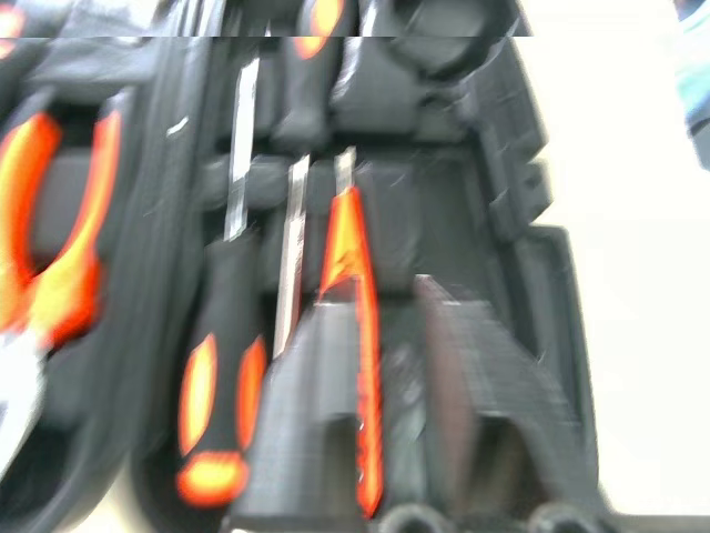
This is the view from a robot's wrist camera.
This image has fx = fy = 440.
> How far back from the lens is the surface at [685, 476]? Round it.
16 cm
> Tell me how far into the scene the surface at [282, 59] sits, measured from the camera. Round it.
20 cm
> Depth estimate for the surface at [282, 199], please. Round it.
17 cm
> Distance of the surface at [142, 228] from the lens? Round it.
15 cm
> What's the as-the-crow-flies distance from the surface at [80, 117] to the surface at [67, 489]? Round it.
15 cm
> Estimate depth: the surface at [432, 124]. Round it.
19 cm
